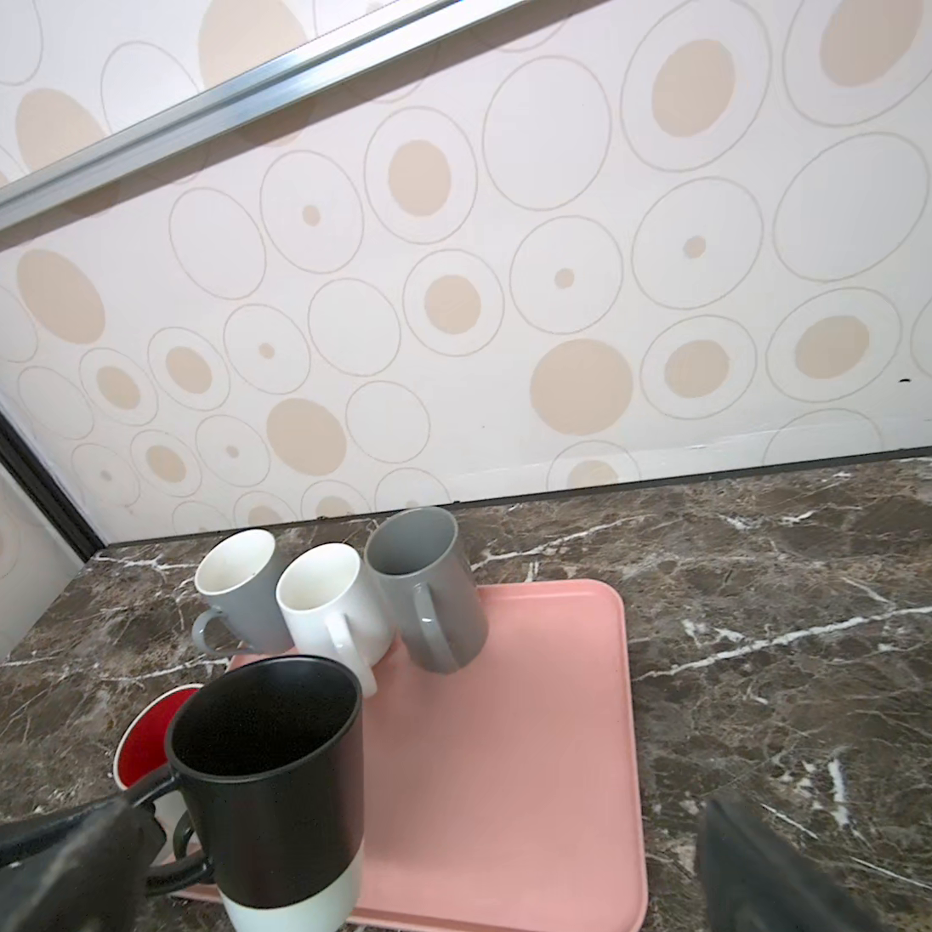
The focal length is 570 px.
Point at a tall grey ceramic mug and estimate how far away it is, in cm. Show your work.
Pixel: (446, 628)
Edges: (400, 514), (463, 665)
Apparent size = sqrt((463 - 400)**2 + (665 - 514)**2) = 164 px
Real size ~ 13.2 cm
Distance = focal length * real size / apparent size = 570 * 13.2 / 164 = 45.9 cm
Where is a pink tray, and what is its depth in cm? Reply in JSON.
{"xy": [502, 798], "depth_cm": 40.1}
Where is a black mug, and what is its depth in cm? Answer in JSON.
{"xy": [264, 741], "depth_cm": 29.6}
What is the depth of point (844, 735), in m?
0.367
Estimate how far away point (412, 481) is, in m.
0.721
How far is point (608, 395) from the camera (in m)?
0.598
